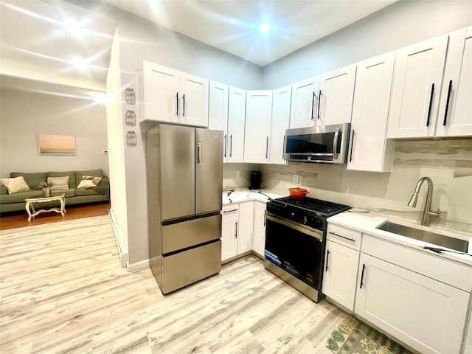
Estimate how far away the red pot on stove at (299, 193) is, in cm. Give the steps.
Endpoints: (289, 193), (308, 192)
Actual span: about 25.7 cm
Span in pixels = sqrt((308 - 289)^2 + (193 - 192)^2) = 19 px
Focal length: about 190 px
Depth = focal length * actual span / span in pixels = 190 * 25.7 / 19 = 257.0 cm
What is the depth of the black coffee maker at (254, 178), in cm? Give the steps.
Endpoints: (255, 170), (254, 189)
Actual span: about 35.1 cm
Span in pixels = sqrt((255 - 254)^2 + (189 - 170)^2) = 19 px
Depth = focal length * actual span / span in pixels = 190 * 35.1 / 19 = 351.0 cm
